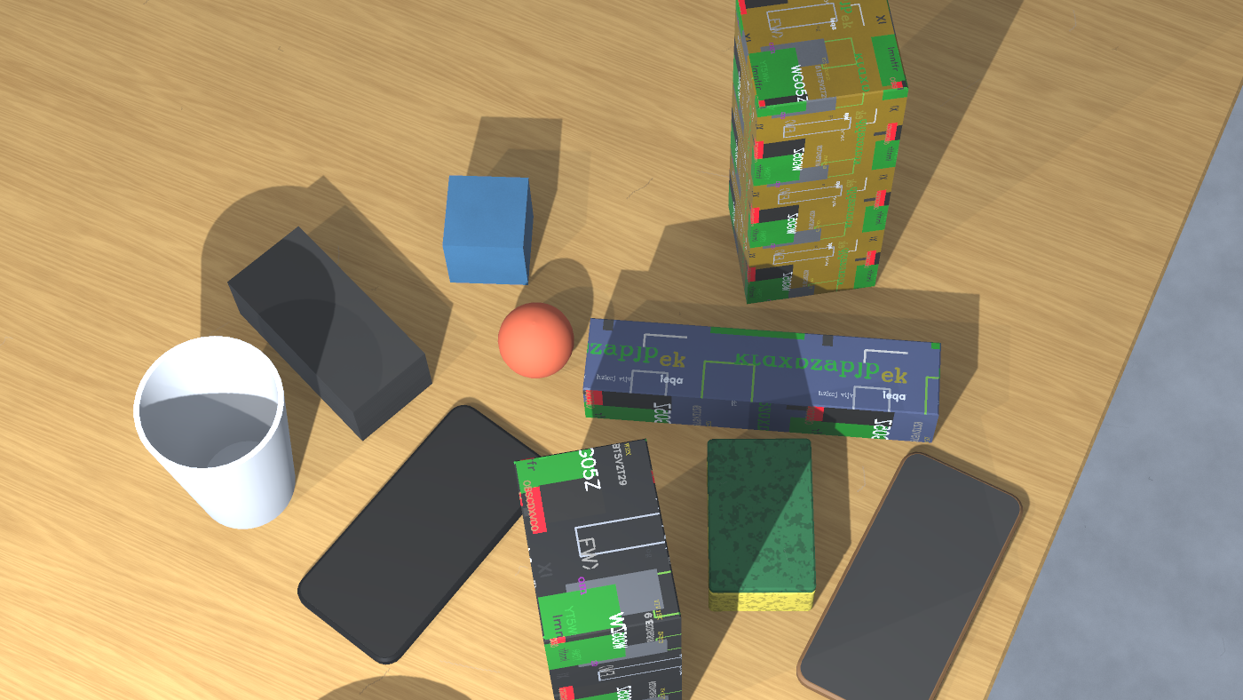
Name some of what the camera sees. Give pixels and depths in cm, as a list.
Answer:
- box [762,380]: 120.1 cm
- cup [219,425]: 121.2 cm

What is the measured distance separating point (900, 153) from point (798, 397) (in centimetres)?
19.3

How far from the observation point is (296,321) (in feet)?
4.015

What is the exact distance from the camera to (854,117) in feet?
3.589

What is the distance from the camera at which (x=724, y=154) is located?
1309 millimetres

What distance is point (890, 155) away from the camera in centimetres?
113.4

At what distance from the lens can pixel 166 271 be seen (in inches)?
50.58

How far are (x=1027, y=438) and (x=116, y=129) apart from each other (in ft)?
1.872

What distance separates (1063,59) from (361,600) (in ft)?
1.746

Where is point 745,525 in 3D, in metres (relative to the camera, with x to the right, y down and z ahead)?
(0.066, 0.093, 1.168)

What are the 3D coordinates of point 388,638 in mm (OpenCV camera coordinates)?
(-125, 154, 1176)

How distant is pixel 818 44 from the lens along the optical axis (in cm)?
108.8

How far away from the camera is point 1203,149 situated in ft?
4.271

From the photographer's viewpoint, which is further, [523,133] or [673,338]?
[523,133]

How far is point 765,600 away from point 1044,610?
864 mm

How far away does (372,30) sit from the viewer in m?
1.353

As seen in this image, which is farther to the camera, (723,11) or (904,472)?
(723,11)
